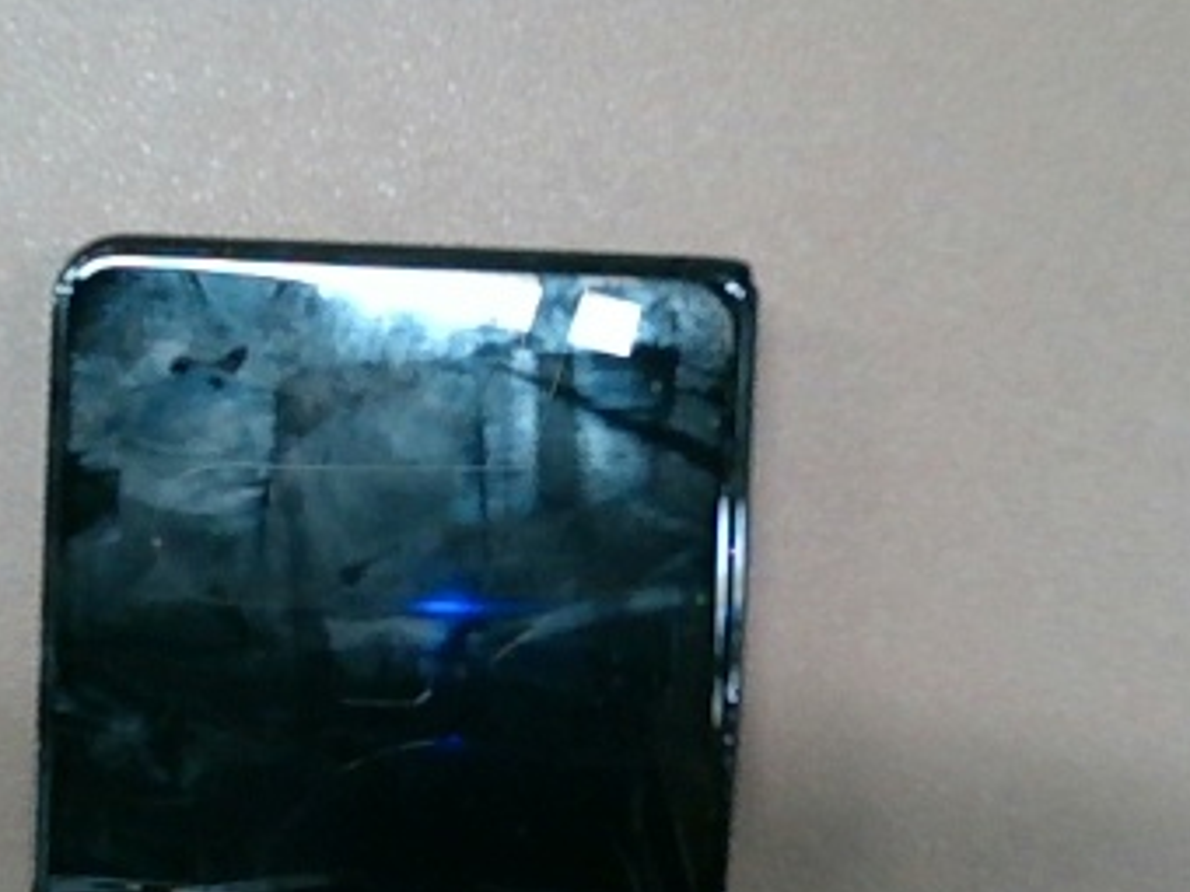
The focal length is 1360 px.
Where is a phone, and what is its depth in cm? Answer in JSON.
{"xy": [404, 505], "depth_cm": 13.9}
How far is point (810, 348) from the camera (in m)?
0.15
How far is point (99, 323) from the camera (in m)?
0.14
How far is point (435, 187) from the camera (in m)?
0.15
